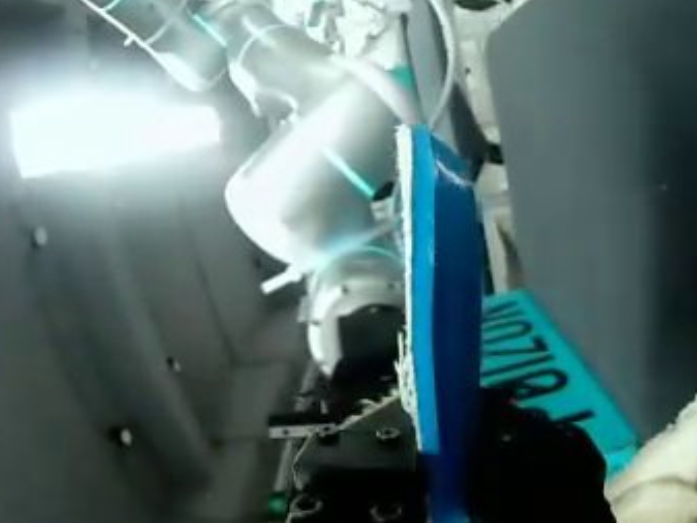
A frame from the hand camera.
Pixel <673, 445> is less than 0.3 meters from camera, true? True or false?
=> true
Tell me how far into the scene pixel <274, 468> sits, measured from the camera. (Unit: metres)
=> 3.72
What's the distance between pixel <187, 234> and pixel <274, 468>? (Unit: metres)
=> 2.29
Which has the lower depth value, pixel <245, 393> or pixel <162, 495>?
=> pixel <162, 495>
